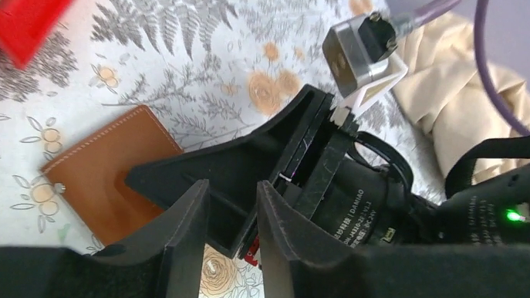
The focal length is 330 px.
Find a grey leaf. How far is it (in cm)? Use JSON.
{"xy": [19, 180], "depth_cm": 19.2}
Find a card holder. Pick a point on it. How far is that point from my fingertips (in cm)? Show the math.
Where the fingertips would meet: at (233, 187), depth ≈ 14.9 cm
Card holder: at (133, 141), depth ≈ 22.4 cm
Forward = object depth - fingertip depth = 22.4 - 14.9 = 7.5 cm
Right of the fingertips ≈ -6.8 cm
Down from the fingertips ≈ -2.1 cm
Straight-line distance = sqrt(forward^2 + right^2 + down^2) = sqrt(7.5^2 + (-6.8)^2 + (-2.1)^2) = 10.3 cm
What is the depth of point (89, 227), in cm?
20.4
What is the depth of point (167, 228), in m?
0.089
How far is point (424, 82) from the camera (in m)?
0.476
